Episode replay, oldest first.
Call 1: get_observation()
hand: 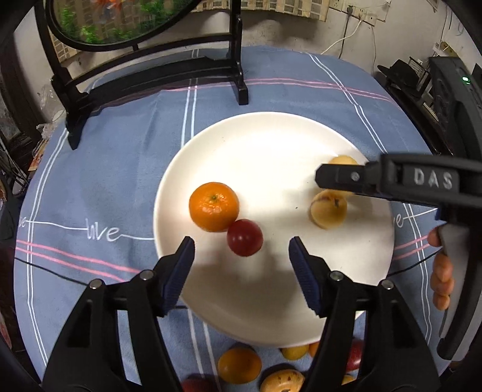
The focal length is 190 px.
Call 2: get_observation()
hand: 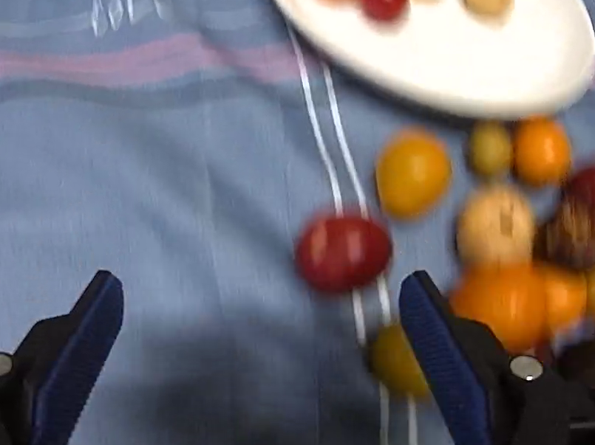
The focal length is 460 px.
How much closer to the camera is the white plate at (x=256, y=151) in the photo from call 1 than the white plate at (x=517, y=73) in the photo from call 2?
4.8 cm
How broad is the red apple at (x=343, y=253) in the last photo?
4.1 cm
